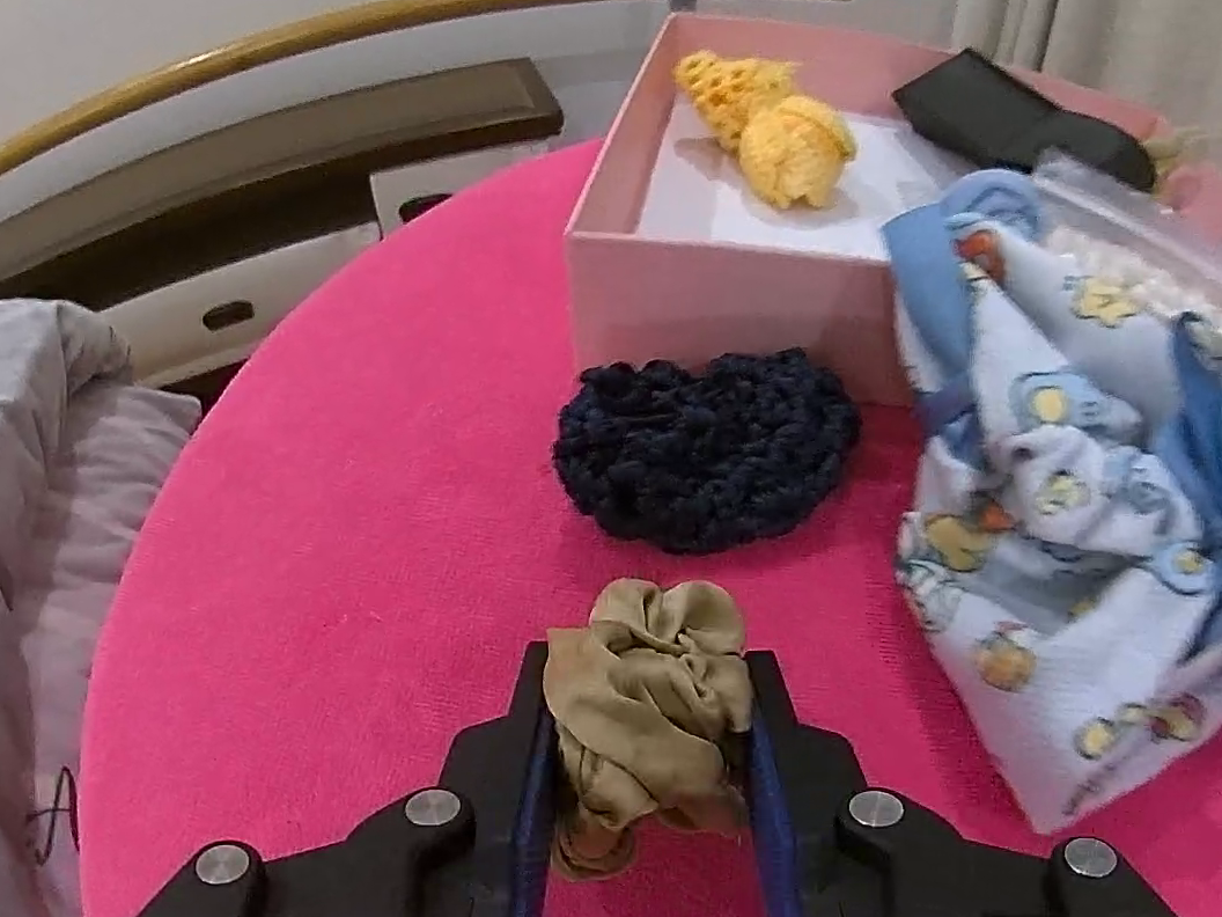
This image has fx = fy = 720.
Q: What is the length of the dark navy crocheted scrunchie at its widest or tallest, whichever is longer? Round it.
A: 7 cm
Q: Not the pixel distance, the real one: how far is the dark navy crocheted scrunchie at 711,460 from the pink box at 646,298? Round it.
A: 5 cm
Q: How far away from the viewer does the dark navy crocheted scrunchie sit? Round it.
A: 16 cm
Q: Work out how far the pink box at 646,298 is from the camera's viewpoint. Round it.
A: 18 cm
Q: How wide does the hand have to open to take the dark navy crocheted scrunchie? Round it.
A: 4 cm
